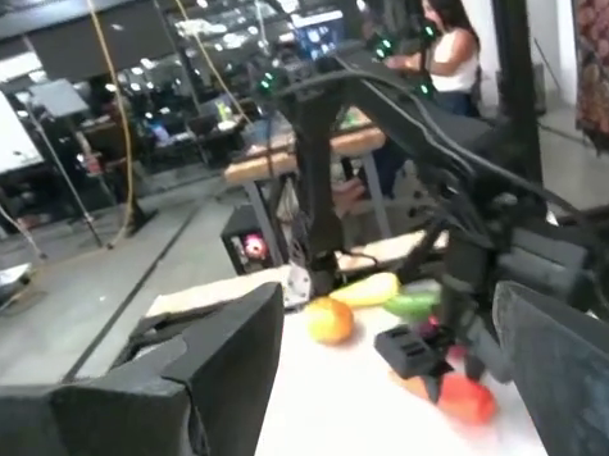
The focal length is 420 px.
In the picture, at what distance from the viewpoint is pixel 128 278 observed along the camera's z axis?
11.377 ft

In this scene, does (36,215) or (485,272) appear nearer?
(485,272)

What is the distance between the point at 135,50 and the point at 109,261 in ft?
6.651

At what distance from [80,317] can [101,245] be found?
1585mm

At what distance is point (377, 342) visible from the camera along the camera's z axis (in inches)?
15.84

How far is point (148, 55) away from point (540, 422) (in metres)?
4.701

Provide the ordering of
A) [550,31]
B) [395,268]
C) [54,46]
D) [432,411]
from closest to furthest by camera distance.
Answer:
[432,411] → [395,268] → [550,31] → [54,46]

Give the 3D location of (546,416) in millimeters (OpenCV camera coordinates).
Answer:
(49, 38, 78)

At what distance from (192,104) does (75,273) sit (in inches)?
76.39

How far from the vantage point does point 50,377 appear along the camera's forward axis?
2.460 metres

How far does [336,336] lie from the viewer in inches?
23.60

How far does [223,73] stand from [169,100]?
1.966ft

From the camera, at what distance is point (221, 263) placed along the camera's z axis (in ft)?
10.512

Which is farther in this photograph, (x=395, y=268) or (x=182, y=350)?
(x=395, y=268)

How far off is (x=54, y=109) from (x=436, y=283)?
4.455 meters

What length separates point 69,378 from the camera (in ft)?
7.850

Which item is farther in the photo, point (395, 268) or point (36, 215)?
point (36, 215)

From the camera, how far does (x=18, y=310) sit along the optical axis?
11.618 ft

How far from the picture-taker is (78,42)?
414.0 cm

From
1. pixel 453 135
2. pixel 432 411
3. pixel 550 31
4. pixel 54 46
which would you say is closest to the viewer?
pixel 453 135

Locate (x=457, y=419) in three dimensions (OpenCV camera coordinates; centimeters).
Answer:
(16.5, 20.8, 43.1)

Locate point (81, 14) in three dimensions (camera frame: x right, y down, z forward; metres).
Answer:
(-2.051, -1.980, 4.081)

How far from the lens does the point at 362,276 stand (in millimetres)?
764
